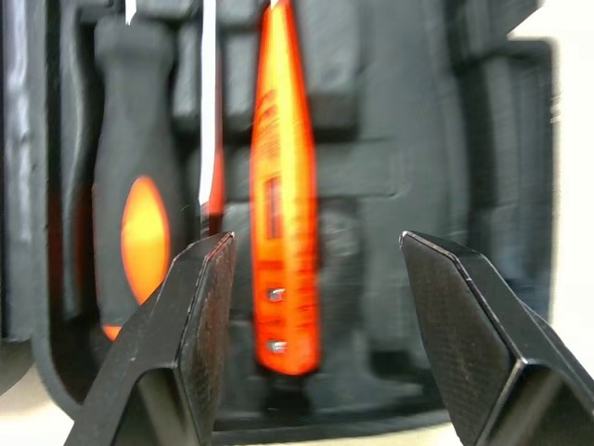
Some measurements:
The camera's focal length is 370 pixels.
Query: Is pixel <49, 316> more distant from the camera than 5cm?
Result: yes
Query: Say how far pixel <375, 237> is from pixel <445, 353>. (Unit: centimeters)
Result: around 5.0cm
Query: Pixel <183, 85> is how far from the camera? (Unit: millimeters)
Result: around 115mm
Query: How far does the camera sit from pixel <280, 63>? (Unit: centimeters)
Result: around 11.2cm
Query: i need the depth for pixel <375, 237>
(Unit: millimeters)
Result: around 121mm
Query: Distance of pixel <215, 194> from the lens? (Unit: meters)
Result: around 0.114m
